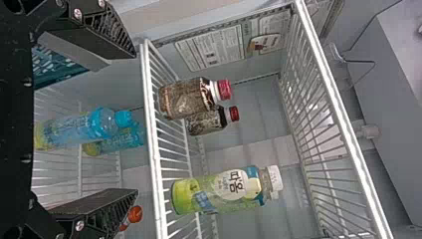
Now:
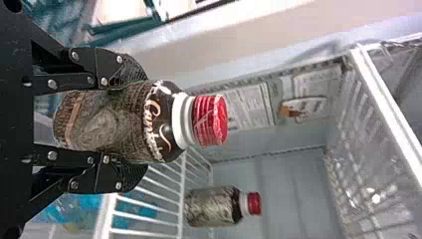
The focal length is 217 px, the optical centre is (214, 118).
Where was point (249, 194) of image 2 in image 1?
[230, 108]
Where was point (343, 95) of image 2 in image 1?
[291, 31]
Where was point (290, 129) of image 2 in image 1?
[255, 61]
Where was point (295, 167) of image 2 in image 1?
[258, 91]
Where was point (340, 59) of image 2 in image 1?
[290, 5]
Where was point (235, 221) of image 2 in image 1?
[222, 126]
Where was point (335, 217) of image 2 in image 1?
[286, 121]
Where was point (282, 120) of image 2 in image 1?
[250, 54]
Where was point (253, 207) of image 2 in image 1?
[234, 116]
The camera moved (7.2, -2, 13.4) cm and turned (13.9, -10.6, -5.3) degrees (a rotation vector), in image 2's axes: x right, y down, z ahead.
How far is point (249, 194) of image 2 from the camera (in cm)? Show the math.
Match in image 1: (230, 108)
Lens distortion: small
Corrected for the turn = (230, 108) rotated by (-13.9, 10.6, 5.3) degrees = (271, 165)
Disparity in y = 165 - 194 = -29 px
Pixels from centre = 165 - 118 = 47 px
Depth = (focal length * move down - pixels from centre * move ahead) / disparity = (217 * (-2) - 47 * 13.4) / (-29) = (-434 - 629.8) / (-29) = -1063.8 / (-29) = 36.7 cm
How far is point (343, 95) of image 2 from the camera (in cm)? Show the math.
Match in image 1: (291, 31)
Lens distortion: small
Corrected for the turn = (291, 31) rotated by (-13.9, 10.6, 5.3) degrees = (339, 92)
Disparity in x = 339 - 343 = -4 px, too small to triangulate
Depth by eye: about 29.2 cm
